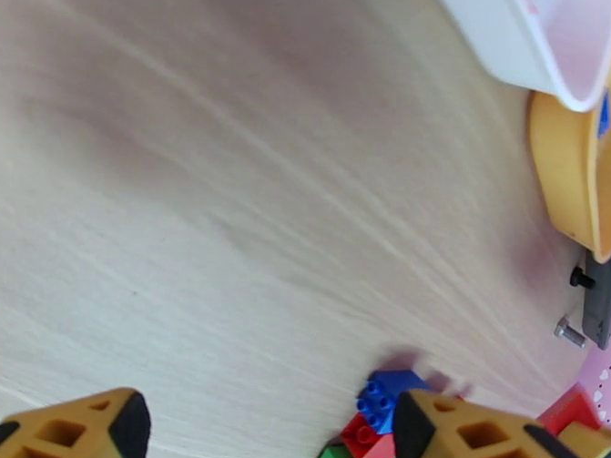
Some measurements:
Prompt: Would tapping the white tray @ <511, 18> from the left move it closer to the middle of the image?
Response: No

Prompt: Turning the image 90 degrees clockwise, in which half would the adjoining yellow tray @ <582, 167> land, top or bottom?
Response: Bottom

